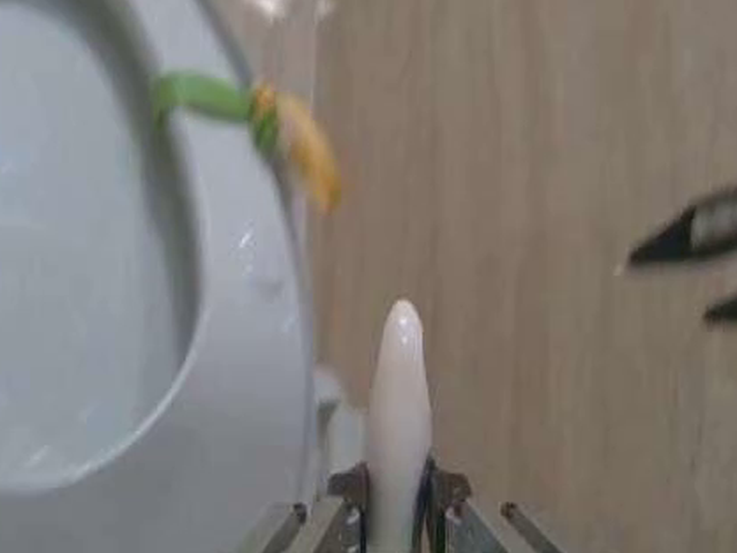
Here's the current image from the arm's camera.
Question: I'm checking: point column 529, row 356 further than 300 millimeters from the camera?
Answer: yes

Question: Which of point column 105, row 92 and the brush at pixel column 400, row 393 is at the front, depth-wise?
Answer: the brush at pixel column 400, row 393

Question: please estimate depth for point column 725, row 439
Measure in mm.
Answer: 499 millimeters

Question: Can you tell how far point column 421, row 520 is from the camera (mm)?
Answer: 178 millimeters

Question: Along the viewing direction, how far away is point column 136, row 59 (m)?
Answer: 0.452 meters

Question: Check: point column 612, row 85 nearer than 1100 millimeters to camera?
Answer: yes

